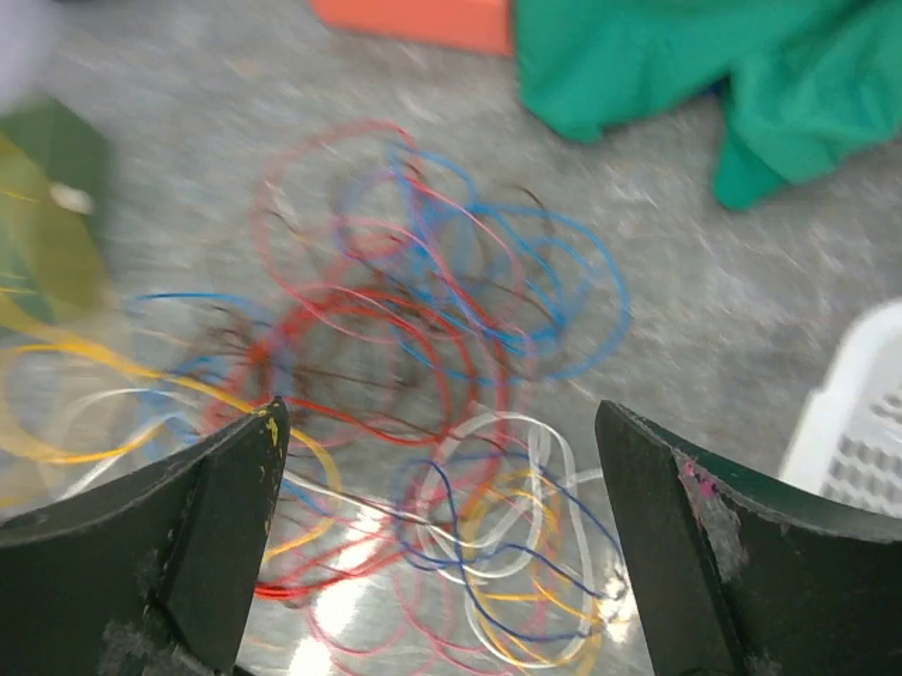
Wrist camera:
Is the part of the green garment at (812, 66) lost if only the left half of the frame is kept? Yes
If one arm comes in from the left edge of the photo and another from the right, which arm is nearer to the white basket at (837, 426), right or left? Right
